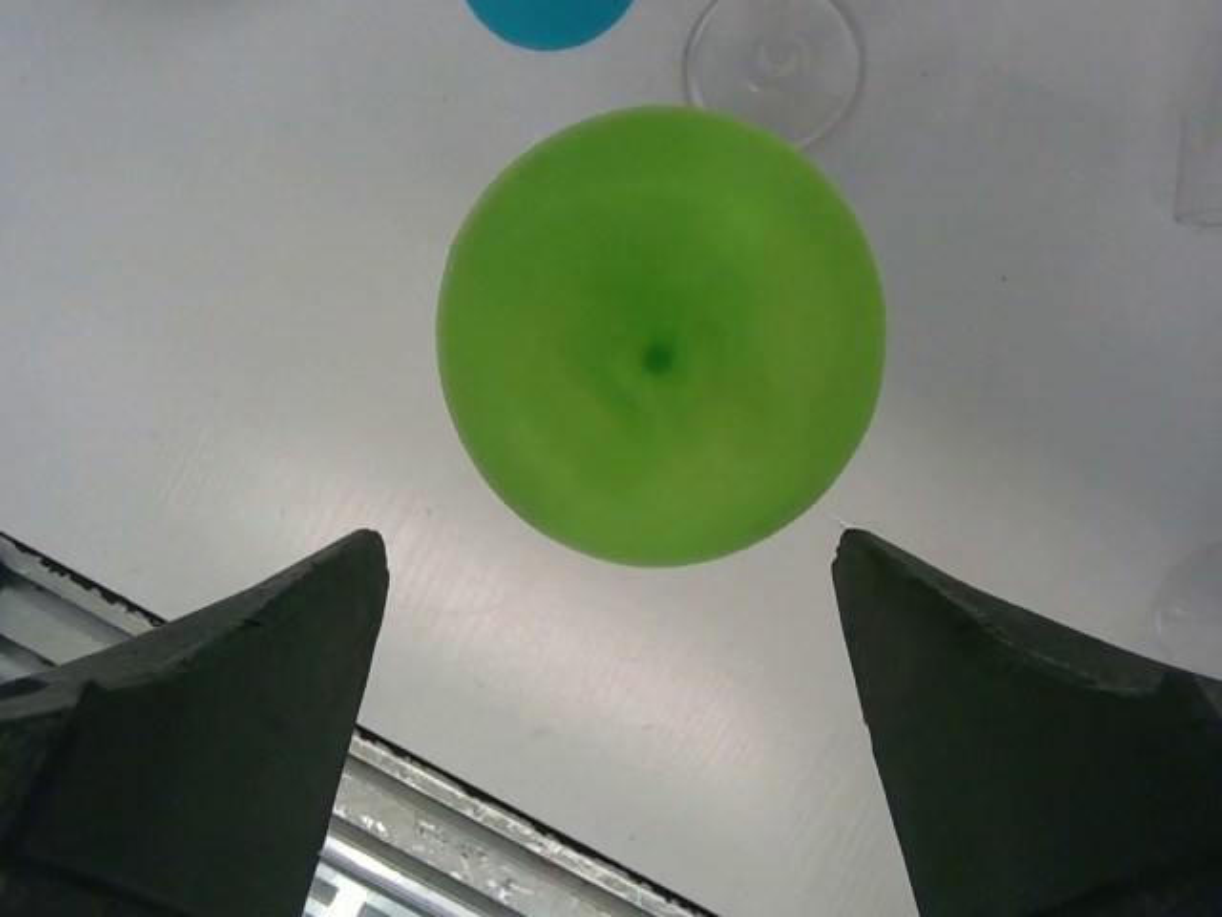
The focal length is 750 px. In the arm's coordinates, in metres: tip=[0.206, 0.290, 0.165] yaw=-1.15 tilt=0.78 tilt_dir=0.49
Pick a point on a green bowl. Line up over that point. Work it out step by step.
Green bowl: at (663, 335)
Spot straight below the gripper: (607, 542)
Offset right in the picture ≈ 0.010 m
Offset up in the picture ≈ 0.040 m
Picture right, in the arm's axes = (cos(yaw), sin(yaw)) = (cos(-1.15), sin(-1.15)) = (0.408, -0.913)
Picture up, in the arm's axes = (-sin(yaw), cos(yaw)) = (0.913, 0.408)
Move = offset right * picture right + offset up * picture up = 0.010 * (0.408, -0.913) + 0.040 * (0.913, 0.408) = (0.041, 0.007) m
Target = tip + move = (0.206, 0.290) + (0.041, 0.007) = (0.247, 0.297) m
Length of the move = sqrt(0.041^2 + 0.007^2) = 0.042 m
Lined up before moving (within 0.02 m)? 0.042 >= 0.02, so no
